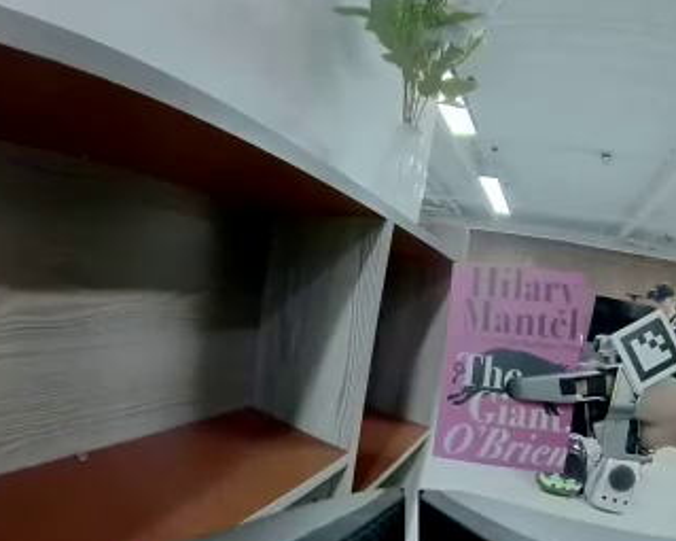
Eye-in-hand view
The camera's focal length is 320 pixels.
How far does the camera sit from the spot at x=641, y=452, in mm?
Roughly 225 mm
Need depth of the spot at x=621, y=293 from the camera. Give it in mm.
Roughly 3263 mm
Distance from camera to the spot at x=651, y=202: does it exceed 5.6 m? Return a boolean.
False
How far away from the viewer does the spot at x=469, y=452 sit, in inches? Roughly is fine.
Roughly 13 in
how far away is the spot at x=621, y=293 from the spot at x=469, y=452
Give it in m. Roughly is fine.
Roughly 4.66 m
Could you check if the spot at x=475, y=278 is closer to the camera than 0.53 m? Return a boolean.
True
